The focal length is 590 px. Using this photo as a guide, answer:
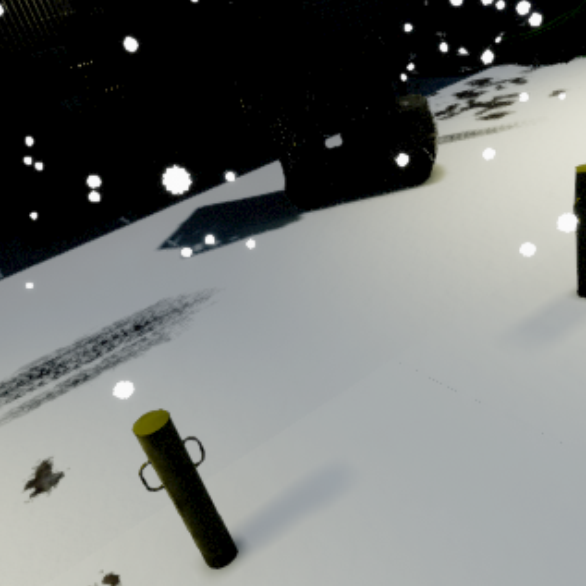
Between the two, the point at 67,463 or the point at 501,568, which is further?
the point at 67,463

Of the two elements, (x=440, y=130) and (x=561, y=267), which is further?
(x=440, y=130)

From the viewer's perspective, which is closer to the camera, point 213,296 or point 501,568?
point 501,568

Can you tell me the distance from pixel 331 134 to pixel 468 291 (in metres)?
9.10

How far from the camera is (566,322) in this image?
4955 millimetres

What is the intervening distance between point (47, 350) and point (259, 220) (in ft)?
13.2

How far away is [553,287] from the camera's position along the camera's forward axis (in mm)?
5496

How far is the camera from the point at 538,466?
11.9 feet

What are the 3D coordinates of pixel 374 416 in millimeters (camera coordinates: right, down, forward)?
(650, 989, 4547)

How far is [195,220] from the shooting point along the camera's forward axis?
36.7ft

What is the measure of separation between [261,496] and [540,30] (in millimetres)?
16811

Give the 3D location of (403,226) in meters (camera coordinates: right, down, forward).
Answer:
(1.56, -0.88, 8.22)

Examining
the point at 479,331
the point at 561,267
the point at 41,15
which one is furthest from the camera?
the point at 41,15

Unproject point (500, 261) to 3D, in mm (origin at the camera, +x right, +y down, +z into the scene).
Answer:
(2339, -329, 6570)

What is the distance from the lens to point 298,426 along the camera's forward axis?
4.72 metres

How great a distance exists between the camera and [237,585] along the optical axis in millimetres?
3505

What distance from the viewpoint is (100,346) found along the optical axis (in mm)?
7501

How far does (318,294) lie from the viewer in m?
7.09

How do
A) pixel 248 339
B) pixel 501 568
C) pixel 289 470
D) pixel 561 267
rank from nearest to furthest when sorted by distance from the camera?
pixel 501 568
pixel 289 470
pixel 561 267
pixel 248 339

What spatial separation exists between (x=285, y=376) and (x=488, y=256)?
2.84 m

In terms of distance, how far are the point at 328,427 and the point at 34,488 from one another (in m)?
2.73

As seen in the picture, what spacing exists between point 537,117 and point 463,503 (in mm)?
9485

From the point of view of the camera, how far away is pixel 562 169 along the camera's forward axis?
8.51 meters
